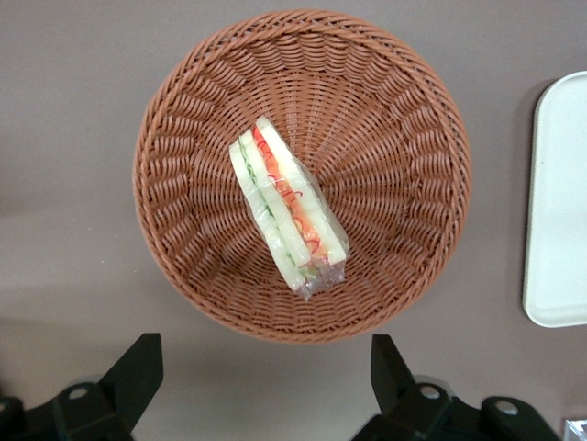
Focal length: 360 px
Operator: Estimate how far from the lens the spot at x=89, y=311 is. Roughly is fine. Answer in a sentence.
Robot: The spot at x=89, y=311 is at a depth of 40 centimetres.
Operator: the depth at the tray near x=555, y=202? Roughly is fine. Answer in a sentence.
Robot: In this image, the depth of the tray near x=555, y=202 is roughly 36 centimetres.
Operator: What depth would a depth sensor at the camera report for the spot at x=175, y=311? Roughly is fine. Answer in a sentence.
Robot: Looking through the camera, the spot at x=175, y=311 is about 40 centimetres away.
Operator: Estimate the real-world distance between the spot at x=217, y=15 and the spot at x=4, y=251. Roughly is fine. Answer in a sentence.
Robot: The straight-line distance between the spot at x=217, y=15 and the spot at x=4, y=251 is 33 centimetres.
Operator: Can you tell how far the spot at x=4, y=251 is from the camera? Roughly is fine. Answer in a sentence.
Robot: Judging by eye, the spot at x=4, y=251 is 38 centimetres from the camera.
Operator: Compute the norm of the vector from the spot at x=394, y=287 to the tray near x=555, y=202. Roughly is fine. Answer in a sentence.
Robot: The direct distance between the spot at x=394, y=287 and the tray near x=555, y=202 works out to 19 centimetres.
